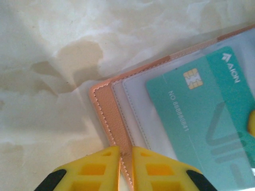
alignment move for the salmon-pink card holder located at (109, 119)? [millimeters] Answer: 10 millimetres left, 16 millimetres up.
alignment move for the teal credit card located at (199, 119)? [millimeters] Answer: 46 millimetres right, 16 millimetres up.
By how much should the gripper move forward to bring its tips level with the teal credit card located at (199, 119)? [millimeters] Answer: 13 millimetres.
